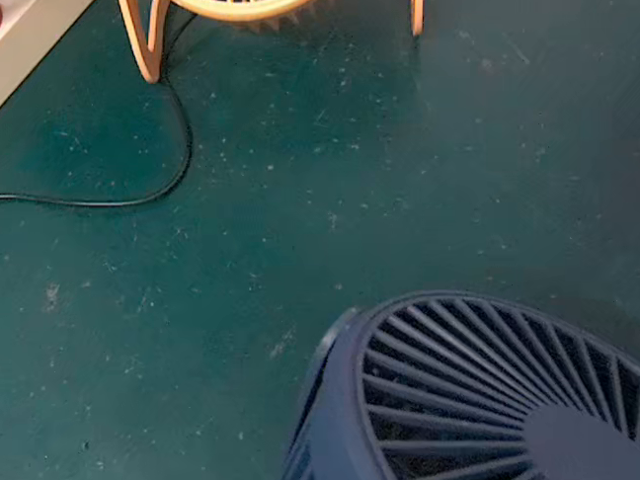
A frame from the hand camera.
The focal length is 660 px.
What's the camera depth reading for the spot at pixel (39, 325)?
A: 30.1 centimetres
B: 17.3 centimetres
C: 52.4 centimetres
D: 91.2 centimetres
A
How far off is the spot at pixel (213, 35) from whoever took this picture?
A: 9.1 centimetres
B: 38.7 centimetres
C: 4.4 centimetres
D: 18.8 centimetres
B
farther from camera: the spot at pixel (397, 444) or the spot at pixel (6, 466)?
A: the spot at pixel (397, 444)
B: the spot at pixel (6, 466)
B
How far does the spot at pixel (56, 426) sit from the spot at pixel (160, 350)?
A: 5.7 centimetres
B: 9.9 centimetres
A
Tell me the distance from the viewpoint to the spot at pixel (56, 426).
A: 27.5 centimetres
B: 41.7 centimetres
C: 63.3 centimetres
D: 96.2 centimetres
A
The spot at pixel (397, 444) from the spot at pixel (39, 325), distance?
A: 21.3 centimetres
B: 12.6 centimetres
A
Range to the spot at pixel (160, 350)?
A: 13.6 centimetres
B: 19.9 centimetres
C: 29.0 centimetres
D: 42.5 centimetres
C
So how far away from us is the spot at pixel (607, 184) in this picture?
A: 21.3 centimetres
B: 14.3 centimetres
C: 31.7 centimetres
C
